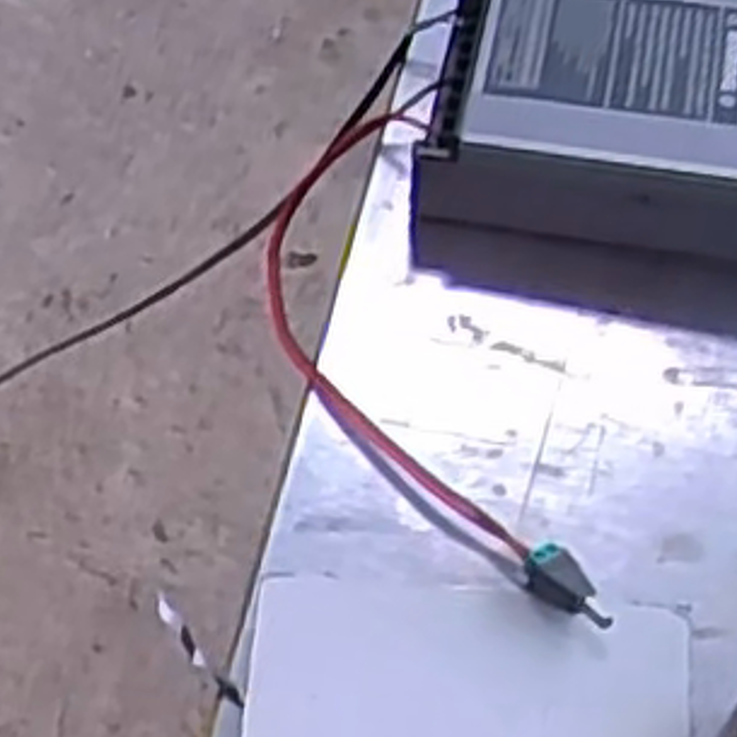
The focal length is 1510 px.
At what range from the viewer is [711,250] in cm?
55.0

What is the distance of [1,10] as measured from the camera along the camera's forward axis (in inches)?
63.94

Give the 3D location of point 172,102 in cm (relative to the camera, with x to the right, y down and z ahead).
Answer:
(-20.6, -27.9, 160.1)

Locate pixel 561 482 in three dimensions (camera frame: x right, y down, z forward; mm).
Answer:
(66, 39, 516)

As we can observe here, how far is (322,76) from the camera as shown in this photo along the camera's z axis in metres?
1.597

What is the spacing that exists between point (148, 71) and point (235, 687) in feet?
4.044

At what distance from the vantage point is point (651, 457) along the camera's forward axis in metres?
0.520

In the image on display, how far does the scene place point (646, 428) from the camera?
0.527m

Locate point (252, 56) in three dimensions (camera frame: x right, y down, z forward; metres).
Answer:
(-0.124, -0.332, 1.627)

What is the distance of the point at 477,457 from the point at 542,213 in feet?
0.316

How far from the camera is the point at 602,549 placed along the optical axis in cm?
50.0

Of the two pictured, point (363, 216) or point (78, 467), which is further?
point (78, 467)

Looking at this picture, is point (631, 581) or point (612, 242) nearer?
point (631, 581)

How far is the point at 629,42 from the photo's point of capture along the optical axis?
0.561 meters

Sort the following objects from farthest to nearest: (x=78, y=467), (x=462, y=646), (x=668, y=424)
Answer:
(x=78, y=467), (x=668, y=424), (x=462, y=646)

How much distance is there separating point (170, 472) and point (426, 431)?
2.850 ft

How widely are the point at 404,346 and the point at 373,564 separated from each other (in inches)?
3.43

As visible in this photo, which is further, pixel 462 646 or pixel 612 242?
pixel 612 242

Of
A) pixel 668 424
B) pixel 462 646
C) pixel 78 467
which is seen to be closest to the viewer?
pixel 462 646

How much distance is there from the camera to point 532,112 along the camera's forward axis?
1.756ft

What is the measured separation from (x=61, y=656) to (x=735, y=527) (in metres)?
0.890

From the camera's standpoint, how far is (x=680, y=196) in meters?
0.531

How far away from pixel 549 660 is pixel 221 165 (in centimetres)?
111.9
